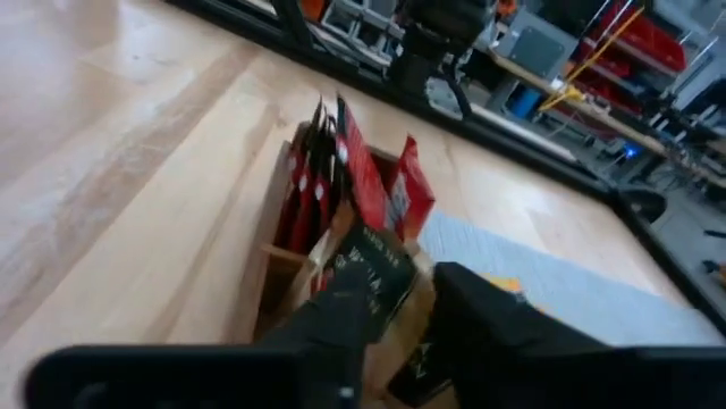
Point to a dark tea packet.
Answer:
(369, 273)

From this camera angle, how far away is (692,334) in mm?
354

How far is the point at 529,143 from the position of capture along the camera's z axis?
1.830ft

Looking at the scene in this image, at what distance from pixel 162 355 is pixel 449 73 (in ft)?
1.60

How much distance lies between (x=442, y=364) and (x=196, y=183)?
0.18 m

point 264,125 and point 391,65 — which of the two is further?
point 391,65

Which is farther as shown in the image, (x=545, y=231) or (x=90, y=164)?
(x=545, y=231)

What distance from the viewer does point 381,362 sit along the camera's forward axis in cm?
10.0

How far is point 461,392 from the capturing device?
3.24 inches

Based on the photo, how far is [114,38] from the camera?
29.8cm

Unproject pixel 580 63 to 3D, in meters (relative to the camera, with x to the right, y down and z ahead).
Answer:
(2.390, -1.584, 4.028)

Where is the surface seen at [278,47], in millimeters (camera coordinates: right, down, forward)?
(-100, -184, 423)

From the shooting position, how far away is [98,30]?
0.972 feet

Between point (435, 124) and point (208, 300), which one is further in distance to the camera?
point (435, 124)

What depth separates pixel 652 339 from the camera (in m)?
0.32

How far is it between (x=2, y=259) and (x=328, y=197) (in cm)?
13.0

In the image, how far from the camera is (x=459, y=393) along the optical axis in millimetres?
83

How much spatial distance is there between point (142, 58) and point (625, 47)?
5.00 meters
